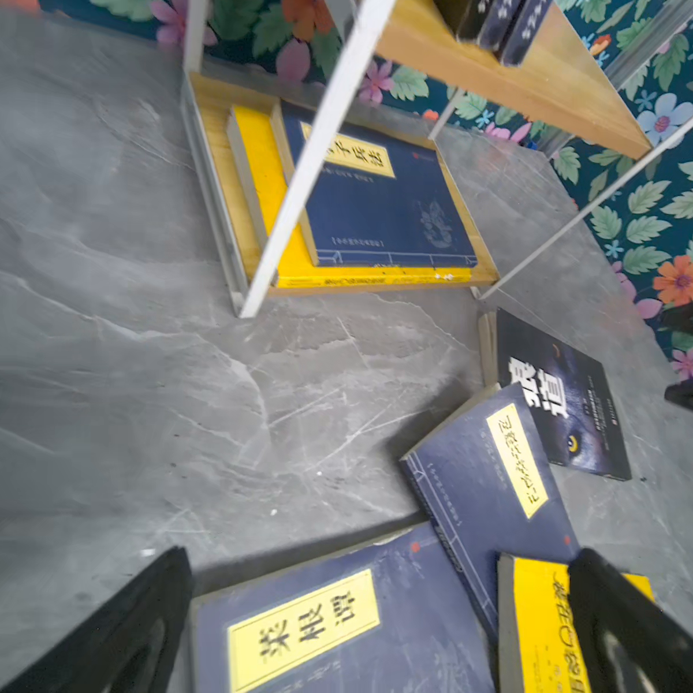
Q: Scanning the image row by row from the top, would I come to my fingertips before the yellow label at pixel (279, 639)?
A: yes
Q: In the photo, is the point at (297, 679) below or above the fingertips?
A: below
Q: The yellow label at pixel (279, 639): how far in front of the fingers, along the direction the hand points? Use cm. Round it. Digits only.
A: 6
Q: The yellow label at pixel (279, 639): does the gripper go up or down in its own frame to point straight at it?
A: down
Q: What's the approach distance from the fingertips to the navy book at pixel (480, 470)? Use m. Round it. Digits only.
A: 0.18
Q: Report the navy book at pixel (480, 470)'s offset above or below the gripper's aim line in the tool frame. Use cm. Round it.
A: down by 14
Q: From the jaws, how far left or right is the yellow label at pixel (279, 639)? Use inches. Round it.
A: left by 2
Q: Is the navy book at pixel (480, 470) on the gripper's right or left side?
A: right
